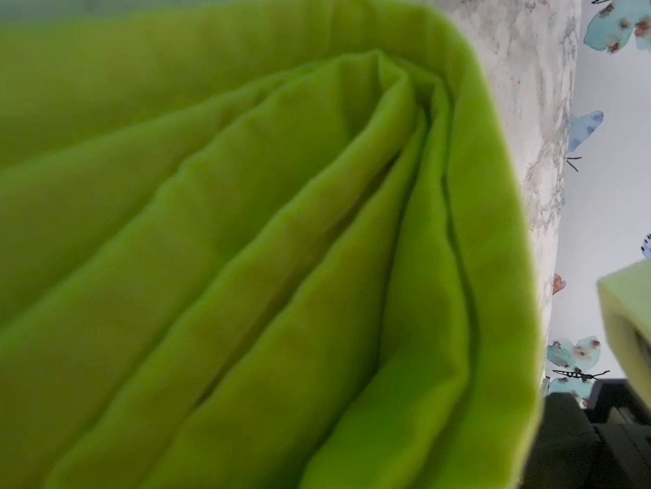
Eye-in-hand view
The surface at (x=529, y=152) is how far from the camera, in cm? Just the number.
31.6

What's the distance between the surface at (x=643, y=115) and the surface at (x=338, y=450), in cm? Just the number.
59.3

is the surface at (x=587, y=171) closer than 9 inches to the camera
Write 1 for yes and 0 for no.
0

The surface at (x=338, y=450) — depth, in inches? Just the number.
2.9

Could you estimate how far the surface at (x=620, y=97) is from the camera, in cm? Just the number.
44.6

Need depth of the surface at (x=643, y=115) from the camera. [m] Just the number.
0.433

